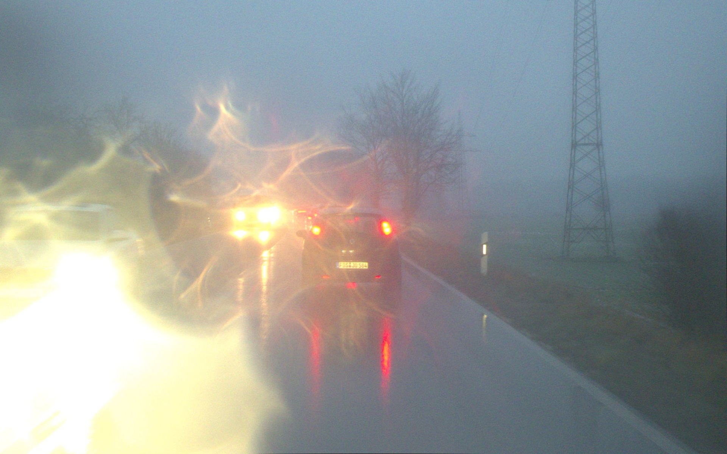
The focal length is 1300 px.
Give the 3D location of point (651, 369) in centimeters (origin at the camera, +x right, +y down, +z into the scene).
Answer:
(261, 131, 1166)

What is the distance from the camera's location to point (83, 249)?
16913 millimetres

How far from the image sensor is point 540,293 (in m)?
20.5

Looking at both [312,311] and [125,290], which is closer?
[125,290]

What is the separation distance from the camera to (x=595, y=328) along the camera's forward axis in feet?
49.7

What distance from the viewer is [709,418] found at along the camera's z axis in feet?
30.7

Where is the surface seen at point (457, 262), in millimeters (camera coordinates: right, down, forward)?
(1850, 759, 24842)

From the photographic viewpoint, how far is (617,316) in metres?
16.9

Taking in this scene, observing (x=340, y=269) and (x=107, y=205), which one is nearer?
(x=107, y=205)

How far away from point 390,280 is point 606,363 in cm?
826

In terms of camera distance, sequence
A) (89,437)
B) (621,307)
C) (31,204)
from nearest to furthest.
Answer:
(89,437) → (31,204) → (621,307)

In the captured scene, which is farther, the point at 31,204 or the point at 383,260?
the point at 383,260

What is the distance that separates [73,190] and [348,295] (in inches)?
214

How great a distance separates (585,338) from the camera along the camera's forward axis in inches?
586

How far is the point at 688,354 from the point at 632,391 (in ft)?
6.59

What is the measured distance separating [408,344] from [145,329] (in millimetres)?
5129

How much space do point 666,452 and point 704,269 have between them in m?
12.7

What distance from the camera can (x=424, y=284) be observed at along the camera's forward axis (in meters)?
20.4

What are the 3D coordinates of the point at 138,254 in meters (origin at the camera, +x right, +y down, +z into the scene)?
(-3.01, 0.43, 17.53)

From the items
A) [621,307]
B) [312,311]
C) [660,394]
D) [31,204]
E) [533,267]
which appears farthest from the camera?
[533,267]

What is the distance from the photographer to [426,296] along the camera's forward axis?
20.4 m

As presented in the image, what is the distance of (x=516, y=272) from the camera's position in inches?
973

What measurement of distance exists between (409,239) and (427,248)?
33 cm
